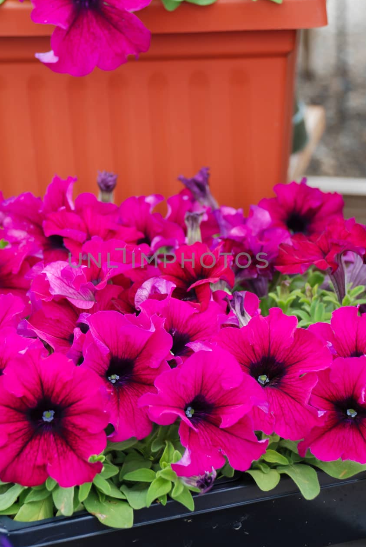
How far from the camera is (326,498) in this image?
21.1 inches

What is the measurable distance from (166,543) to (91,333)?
0.16 m

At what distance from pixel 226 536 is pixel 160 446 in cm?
8

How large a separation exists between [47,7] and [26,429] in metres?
0.40

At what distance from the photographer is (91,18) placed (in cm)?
67

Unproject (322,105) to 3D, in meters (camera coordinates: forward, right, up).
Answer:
(2.86, 0.58, 0.70)

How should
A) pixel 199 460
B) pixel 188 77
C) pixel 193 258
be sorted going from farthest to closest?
pixel 188 77 > pixel 193 258 > pixel 199 460

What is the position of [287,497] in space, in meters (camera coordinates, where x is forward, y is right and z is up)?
(0.52, 0.08, -0.17)

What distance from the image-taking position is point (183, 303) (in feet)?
1.75

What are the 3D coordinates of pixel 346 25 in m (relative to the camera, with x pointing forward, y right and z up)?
(3.51, 0.83, 1.26)

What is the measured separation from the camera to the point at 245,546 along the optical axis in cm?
54

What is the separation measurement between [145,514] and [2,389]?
14 centimetres

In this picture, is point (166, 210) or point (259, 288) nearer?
point (259, 288)

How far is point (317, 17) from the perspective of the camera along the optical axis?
2.43 feet

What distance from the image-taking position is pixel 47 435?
47 centimetres

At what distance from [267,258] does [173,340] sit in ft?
0.52

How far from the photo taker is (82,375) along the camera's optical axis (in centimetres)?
47

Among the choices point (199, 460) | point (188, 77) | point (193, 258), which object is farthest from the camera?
point (188, 77)

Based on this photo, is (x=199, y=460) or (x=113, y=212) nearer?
(x=199, y=460)

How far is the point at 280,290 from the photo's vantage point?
2.26 ft

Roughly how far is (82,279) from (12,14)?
1.21 ft

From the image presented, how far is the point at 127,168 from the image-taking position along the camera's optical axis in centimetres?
88

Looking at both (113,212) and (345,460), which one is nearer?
(345,460)
